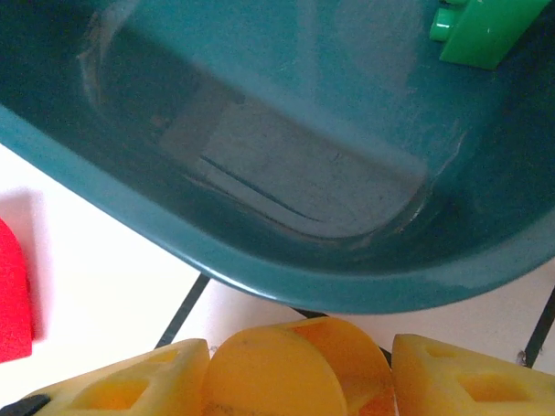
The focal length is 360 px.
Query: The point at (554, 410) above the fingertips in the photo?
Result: no
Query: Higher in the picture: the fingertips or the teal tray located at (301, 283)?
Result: the teal tray located at (301, 283)
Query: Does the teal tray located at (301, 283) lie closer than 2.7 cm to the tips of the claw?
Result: no
